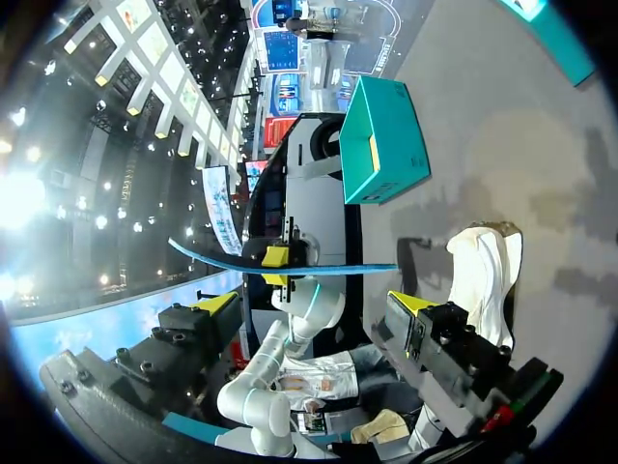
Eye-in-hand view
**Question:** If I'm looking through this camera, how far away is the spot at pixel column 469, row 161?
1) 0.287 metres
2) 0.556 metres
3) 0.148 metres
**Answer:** 1

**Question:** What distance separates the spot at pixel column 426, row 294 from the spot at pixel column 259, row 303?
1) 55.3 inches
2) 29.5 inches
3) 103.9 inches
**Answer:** 3

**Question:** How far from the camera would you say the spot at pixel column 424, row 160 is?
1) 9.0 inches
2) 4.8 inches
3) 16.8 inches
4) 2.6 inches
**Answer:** 3

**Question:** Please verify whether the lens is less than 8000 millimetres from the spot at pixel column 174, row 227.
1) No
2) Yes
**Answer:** 2

